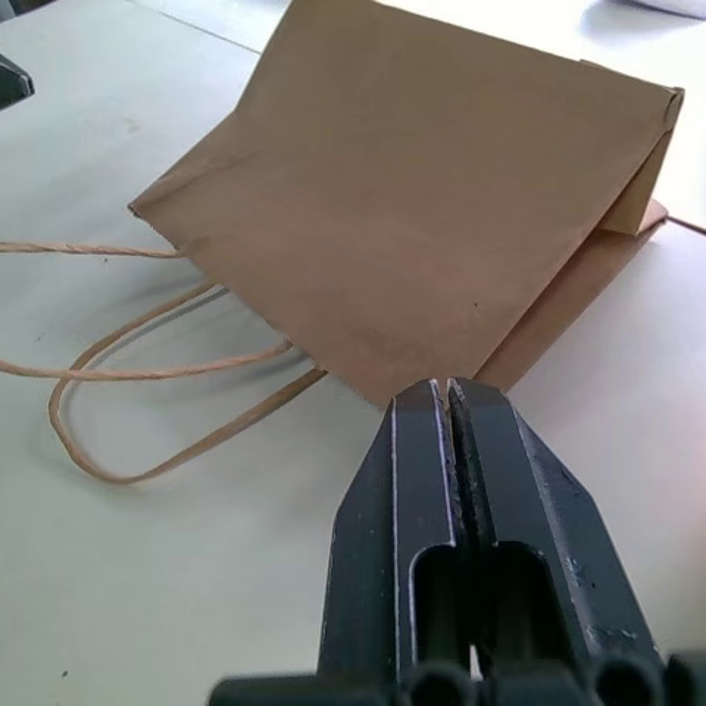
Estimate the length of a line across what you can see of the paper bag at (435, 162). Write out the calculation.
True size ≈ 14.1 cm
Endpoints: (294, 341), (526, 48)
Size in pixels = sqrt((526 - 294)^2 + (341 - 48)^2) = 374 px
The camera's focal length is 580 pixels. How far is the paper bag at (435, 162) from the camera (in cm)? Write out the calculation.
Distance = focal length * true size / size in pixels = 580 * 14.1 / 374 = 21.9 cm
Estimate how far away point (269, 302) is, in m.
0.228
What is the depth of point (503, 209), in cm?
20.9
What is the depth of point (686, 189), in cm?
28.3
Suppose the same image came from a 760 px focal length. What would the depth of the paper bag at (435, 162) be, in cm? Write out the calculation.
Distance = focal length * true size / size in pixels = 760 * 14.1 / 374 = 28.7 cm
